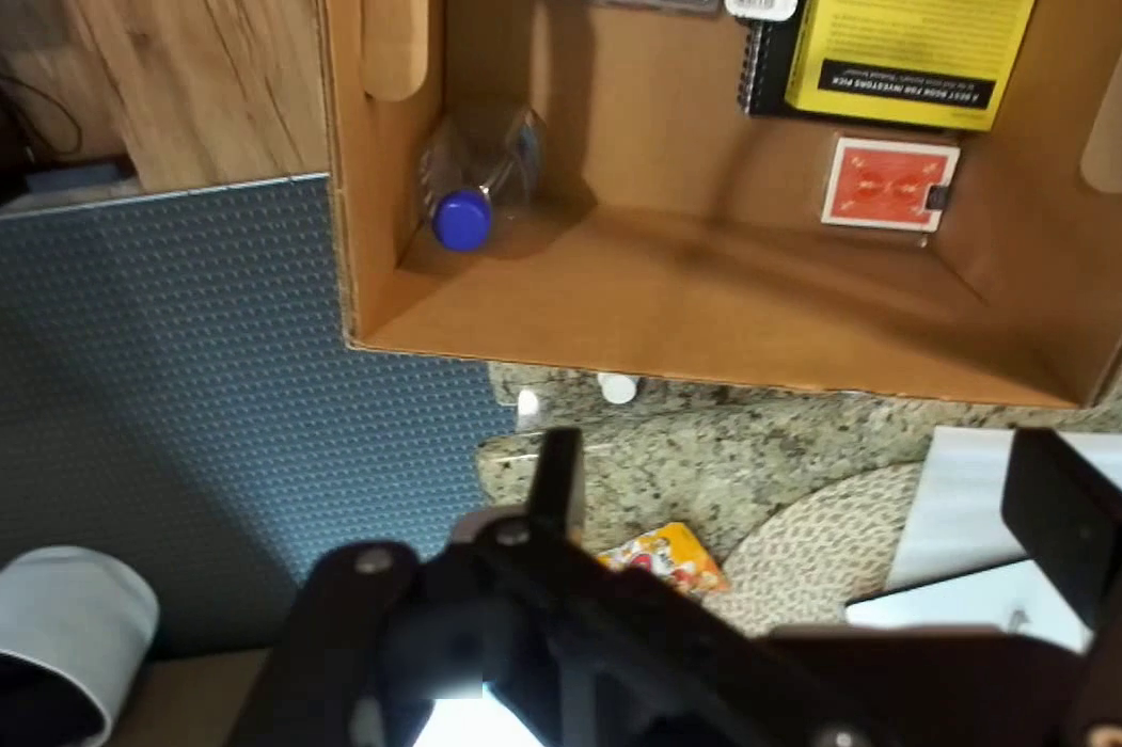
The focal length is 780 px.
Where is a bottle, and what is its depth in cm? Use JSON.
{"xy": [485, 151], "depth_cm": 47.4}
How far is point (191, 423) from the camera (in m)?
1.690
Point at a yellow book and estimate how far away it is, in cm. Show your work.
Location: (902, 60)
Endpoints: (792, 65), (1013, 65)
Apparent span = 1013 − 792 = 221 px
Actual span ≈ 14.7 cm
Depth = focal length × actual span ÷ apparent span = 780 × 14.7 ÷ 221 = 51.9 cm
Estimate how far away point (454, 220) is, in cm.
42.0
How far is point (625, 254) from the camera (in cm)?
52.0
